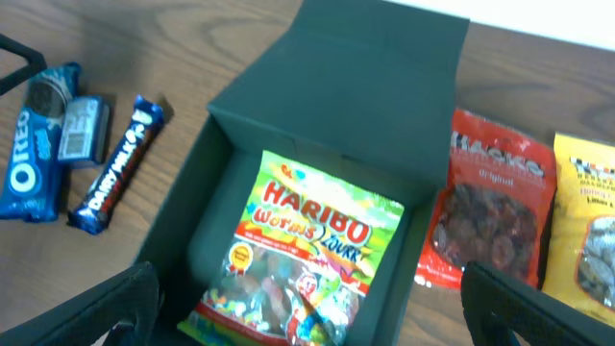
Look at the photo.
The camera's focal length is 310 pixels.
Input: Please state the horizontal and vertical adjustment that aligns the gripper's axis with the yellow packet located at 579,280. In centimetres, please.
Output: To center the yellow packet located at 579,280 on the tool axis, the gripper moves 22.1 centimetres right and 11.1 centimetres down.
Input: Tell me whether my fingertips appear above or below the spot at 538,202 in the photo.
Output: The fingertips appear below the spot at 538,202 in the photo.
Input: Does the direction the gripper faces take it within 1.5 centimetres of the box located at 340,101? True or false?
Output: False
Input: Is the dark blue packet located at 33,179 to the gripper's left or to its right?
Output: I'm going with left.
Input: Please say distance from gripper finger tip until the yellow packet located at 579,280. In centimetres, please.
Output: Roughly 27.4 centimetres.
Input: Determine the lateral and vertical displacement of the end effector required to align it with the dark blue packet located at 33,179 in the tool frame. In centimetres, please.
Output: Move the gripper 27.3 centimetres left and 6.4 centimetres down.
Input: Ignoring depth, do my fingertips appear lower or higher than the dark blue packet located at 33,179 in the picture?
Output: In the picture, the fingertips appear lower than the dark blue packet located at 33,179.
